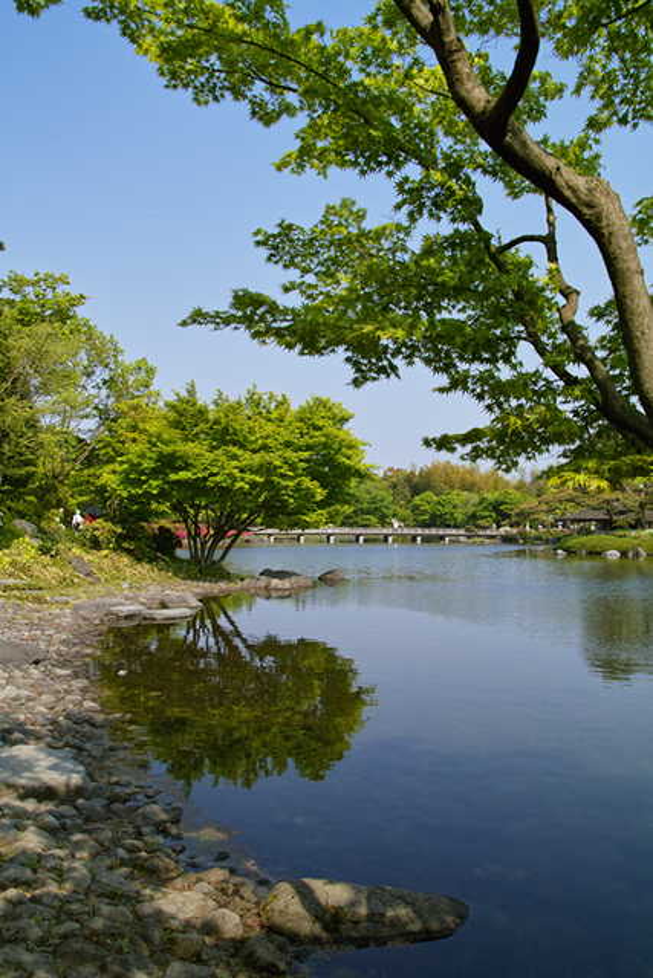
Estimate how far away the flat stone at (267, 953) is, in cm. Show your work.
Edges: (248, 936), (285, 973)
Physical size ≈ 27.6 cm
Size in pixels = √((285 − 248)² + (973 − 936)²) = 52 px
Focal length ≈ 610 px
Distance = focal length × physical size ÷ size in pixels = 610 × 27.6 ÷ 52 = 323.8 cm
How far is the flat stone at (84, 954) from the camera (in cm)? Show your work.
Edges: (55, 954), (106, 951)
Physical size ≈ 23.8 cm
Size in pixels = √((106 − 55)² + (954 − 951)²) = 51 px
Distance = focal length × physical size ÷ size in pixels = 610 × 23.8 ÷ 51 = 284.7 cm
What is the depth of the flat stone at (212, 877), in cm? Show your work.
Edges: (196, 882), (229, 870)
Physical size ≈ 23.1 cm
Size in pixels = √((229 − 196)² + (882 − 870)²) = 35 px
Distance = focal length × physical size ÷ size in pixels = 610 × 23.1 ÷ 35 = 402.6 cm
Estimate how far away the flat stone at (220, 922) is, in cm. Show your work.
Edges: (198, 926), (243, 926)
Physical size ≈ 25.2 cm
Size in pixels = 243 − 198 = 45 px
Distance = focal length × physical size ÷ size in pixels = 610 × 25.2 ÷ 45 = 341.6 cm
